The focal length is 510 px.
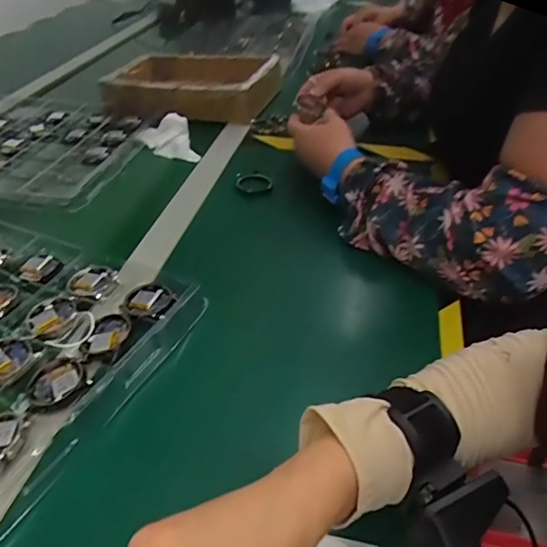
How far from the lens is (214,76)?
3.124 feet

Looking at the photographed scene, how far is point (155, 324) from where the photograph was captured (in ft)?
1.455

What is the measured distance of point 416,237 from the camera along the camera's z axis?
50.7cm

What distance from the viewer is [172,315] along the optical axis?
0.458 metres

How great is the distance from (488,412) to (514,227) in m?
0.208

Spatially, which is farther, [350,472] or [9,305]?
[9,305]

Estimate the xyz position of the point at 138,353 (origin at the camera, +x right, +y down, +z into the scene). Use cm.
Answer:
(-11.1, 6.6, 42.2)

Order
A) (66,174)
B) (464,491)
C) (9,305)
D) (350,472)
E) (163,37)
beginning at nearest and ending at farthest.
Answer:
(350,472), (464,491), (9,305), (66,174), (163,37)

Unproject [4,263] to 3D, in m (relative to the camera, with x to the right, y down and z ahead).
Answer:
(-0.286, -0.010, 0.546)

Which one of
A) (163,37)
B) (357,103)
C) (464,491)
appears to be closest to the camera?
(464,491)

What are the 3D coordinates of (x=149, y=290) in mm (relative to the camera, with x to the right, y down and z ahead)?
(-119, 16, 493)

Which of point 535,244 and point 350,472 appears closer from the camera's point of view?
point 350,472

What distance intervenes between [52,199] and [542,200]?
55.1 cm

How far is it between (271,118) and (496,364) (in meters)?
0.608

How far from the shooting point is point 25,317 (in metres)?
0.475

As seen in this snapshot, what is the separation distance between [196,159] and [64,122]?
26.7 cm

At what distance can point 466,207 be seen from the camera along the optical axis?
1.558ft

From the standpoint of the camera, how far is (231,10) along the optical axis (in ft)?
4.694

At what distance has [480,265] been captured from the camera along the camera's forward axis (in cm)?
46.7

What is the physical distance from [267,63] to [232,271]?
0.397 m

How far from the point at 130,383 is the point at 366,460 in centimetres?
21.4

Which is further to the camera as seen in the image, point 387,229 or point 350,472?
point 387,229

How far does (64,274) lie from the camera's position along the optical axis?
531mm
